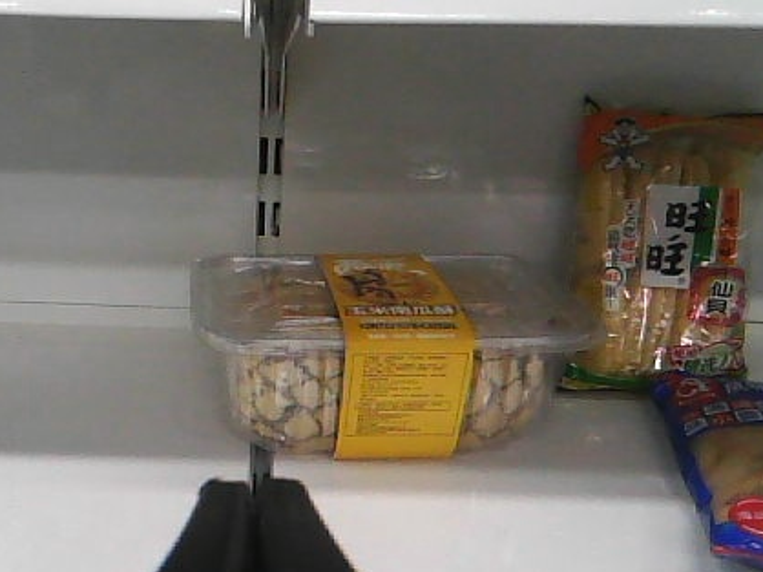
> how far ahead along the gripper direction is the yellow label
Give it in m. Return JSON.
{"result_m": 0.383}
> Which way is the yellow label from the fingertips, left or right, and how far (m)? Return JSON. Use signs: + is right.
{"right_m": 0.089}
